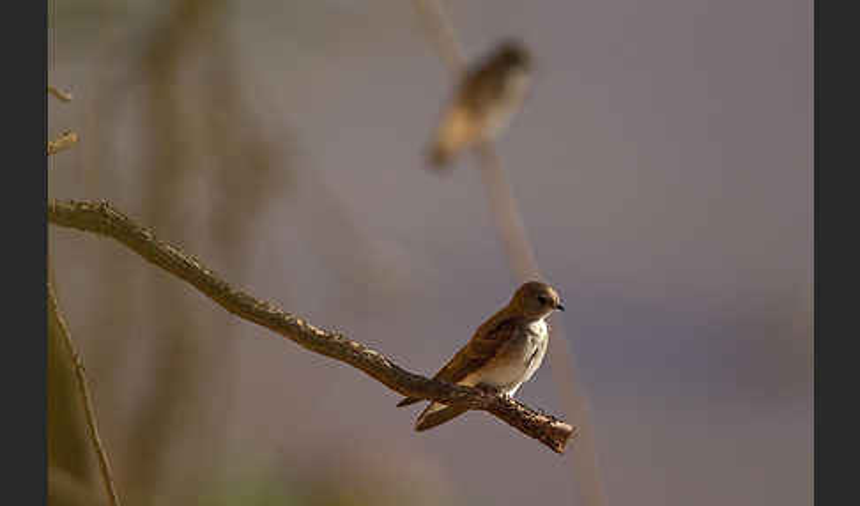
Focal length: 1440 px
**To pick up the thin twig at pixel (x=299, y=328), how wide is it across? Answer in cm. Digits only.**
1.3

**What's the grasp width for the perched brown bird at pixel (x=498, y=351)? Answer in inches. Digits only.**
1.8

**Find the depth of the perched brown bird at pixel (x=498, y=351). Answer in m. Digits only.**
0.951

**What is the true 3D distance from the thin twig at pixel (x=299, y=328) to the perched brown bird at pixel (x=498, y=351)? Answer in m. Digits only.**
0.173

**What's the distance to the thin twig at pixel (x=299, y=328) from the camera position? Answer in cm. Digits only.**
82.9

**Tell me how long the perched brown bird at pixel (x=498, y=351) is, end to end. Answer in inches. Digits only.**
5.1

